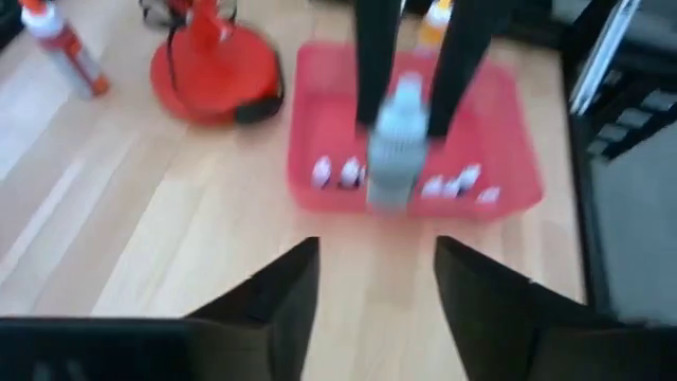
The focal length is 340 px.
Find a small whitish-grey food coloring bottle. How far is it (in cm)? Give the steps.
Pixel: (395, 153)
Edge pixels: (370, 138), (426, 147)
Size in the image = √((426 - 370)² + (147 - 138)²) = 57 px
Real size ≈ 1.5 cm
Distance from the camera = focal length · real size / size in the image = 340 · 1.5 / 57 = 8.9 cm
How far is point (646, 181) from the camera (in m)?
1.455
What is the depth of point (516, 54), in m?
0.527
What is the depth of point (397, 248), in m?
0.362
